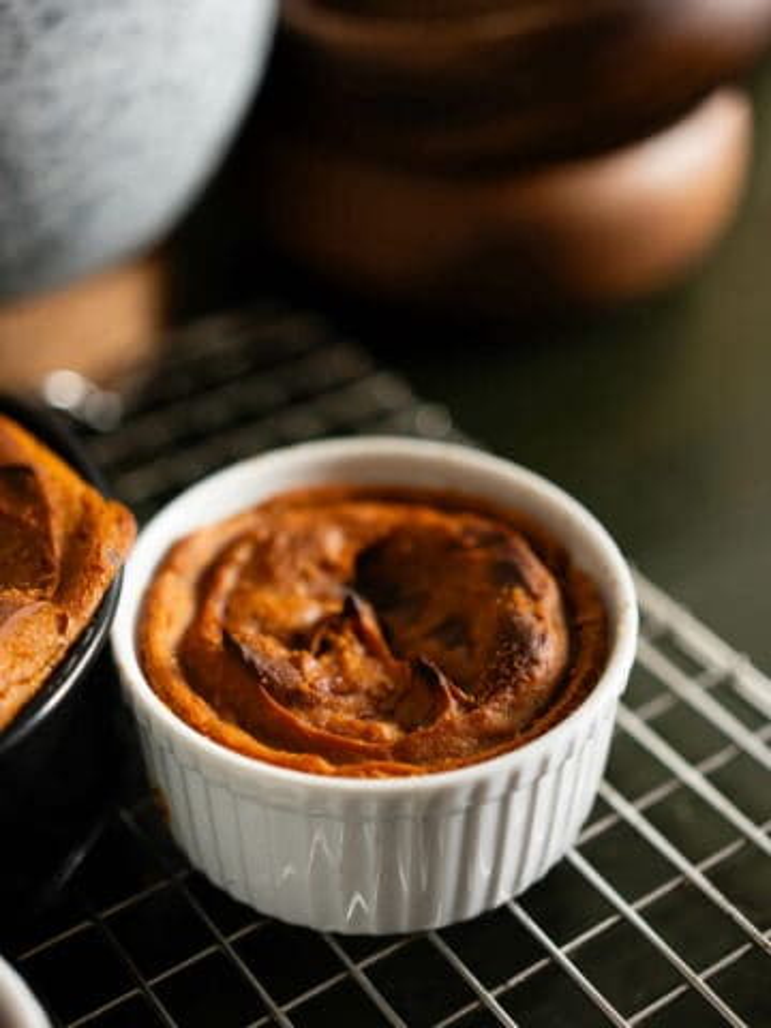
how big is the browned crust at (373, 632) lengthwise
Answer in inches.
About 3.3 in.
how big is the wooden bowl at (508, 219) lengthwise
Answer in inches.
About 4.5 in.
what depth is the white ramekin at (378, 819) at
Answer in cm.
About 37.8 cm.
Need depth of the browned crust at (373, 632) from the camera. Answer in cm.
About 40.8 cm.
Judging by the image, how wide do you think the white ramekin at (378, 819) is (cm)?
About 8.5 cm.
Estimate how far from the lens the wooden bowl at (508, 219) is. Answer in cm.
About 53.9 cm.
